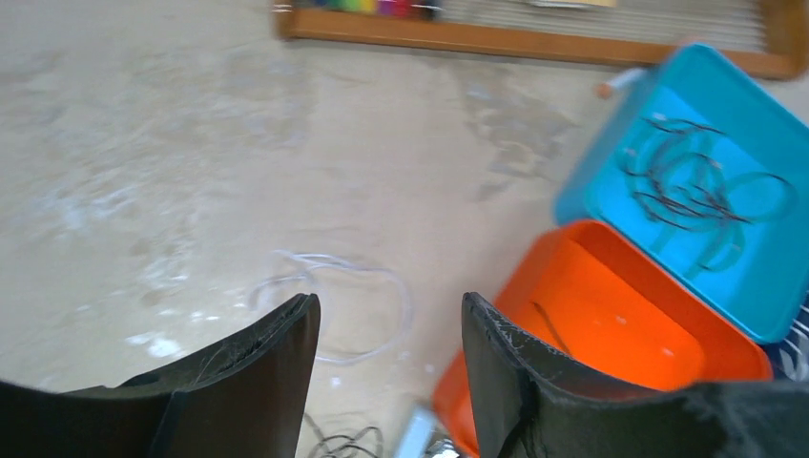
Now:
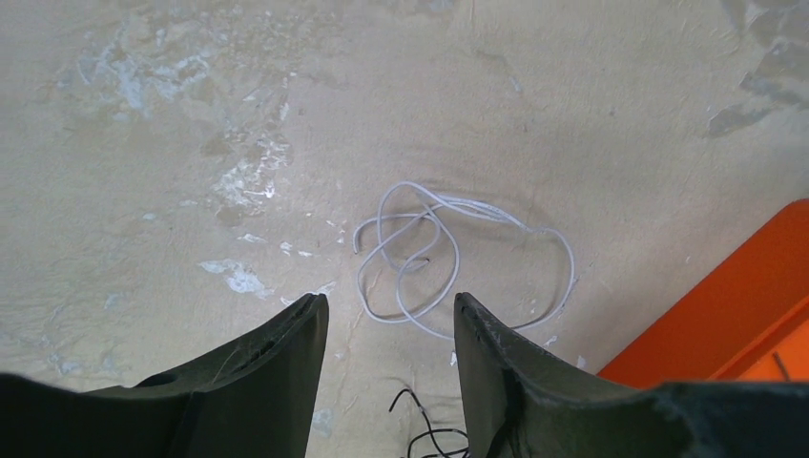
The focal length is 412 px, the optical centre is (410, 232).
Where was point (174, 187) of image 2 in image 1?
[106, 282]
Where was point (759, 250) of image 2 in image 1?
[521, 266]
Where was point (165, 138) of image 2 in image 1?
[100, 247]
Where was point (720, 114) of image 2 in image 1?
[481, 188]
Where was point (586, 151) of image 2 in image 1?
[402, 220]
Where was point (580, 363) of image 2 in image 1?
[429, 369]
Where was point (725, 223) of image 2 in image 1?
[501, 254]
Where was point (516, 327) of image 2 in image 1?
[377, 348]
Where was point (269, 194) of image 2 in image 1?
[183, 277]
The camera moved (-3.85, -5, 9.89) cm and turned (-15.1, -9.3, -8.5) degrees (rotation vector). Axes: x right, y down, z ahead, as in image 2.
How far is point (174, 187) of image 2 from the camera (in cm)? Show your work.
Match in image 1: (106, 282)
Lens distortion: small
Corrected for the turn = (106, 282) rotated by (15.1, 9.3, 8.5) degrees = (199, 136)
Parallax in y = 136 − 187 = -51 px
Pixels from centre = 136 − 232 = -96 px
Depth = (focal length × move down − pixels from centre × move ahead) ÷ parallax = (412 × (-5) − (-96) × 9.89) ÷ (-51) = (-2060 − (-949.44)) ÷ (-51) = -1110.56 ÷ (-51) = 21.8 cm
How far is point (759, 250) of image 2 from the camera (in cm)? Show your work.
Match in image 1: (521, 266)
Lens distortion: small
Corrected for the turn = (521, 266) rotated by (15.1, 9.3, 8.5) degrees = (600, 178)
Parallax in x = 600 − 759 = -159 px
Pixels from centre = 600 − 410 = 190 px
Depth = (focal length × move right − pixels from centre × move ahead) ÷ parallax = (412 × (-3.85) − 190 × 9.89) ÷ (-159) = (-1586.2 − 1879.1) ÷ (-159) = -3465.3 ÷ (-159) = 21.8 cm
